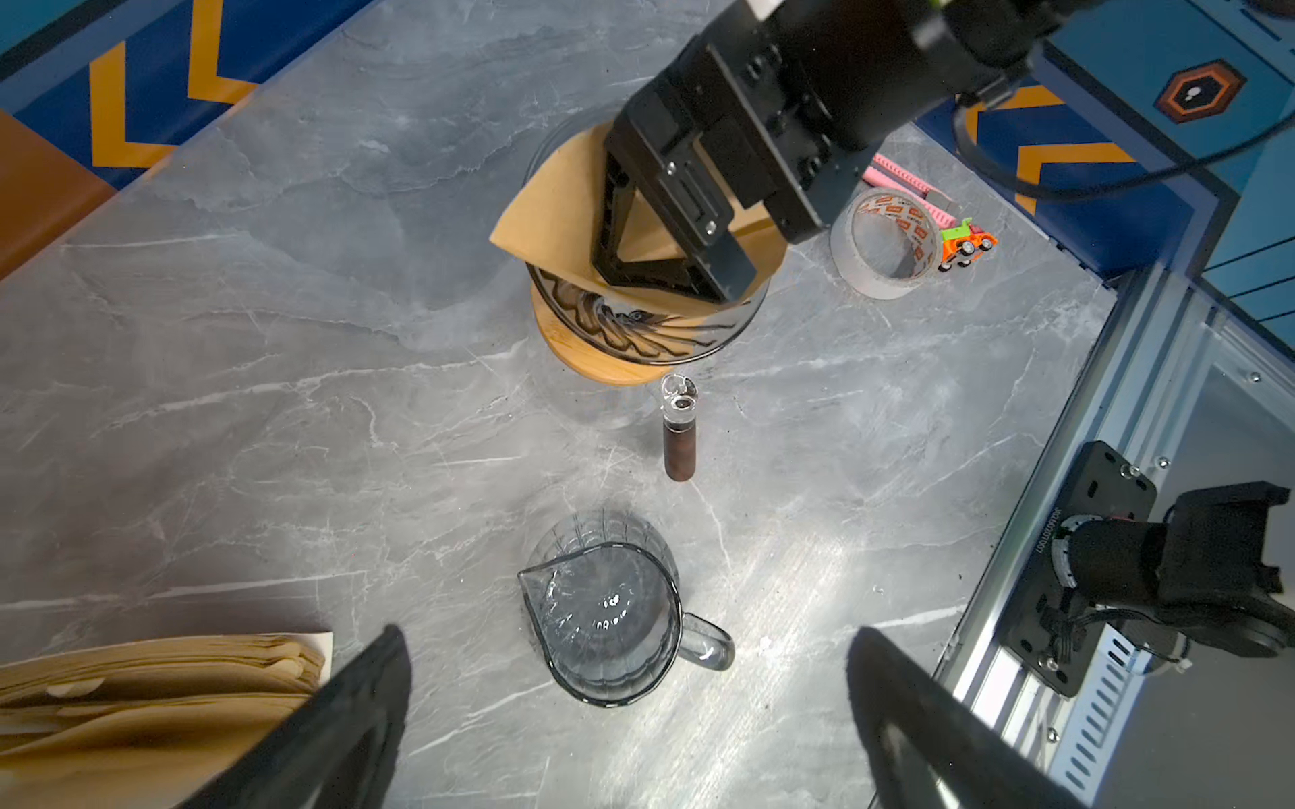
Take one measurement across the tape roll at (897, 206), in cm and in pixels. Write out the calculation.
Actual span: about 10.0 cm
Edge pixels: (850, 284), (920, 203)
Apparent span = sqrt((920 - 850)^2 + (284 - 203)^2) = 107 px
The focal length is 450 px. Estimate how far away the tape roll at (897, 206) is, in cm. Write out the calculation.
Distance = focal length * actual span / apparent span = 450 * 10.0 / 107 = 42.1 cm
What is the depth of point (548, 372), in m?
0.361
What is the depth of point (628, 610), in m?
0.331
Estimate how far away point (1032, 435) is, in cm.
40.8
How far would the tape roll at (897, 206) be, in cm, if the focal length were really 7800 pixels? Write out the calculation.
Distance = focal length * actual span / apparent span = 7800 * 10.0 / 107 = 729.0 cm
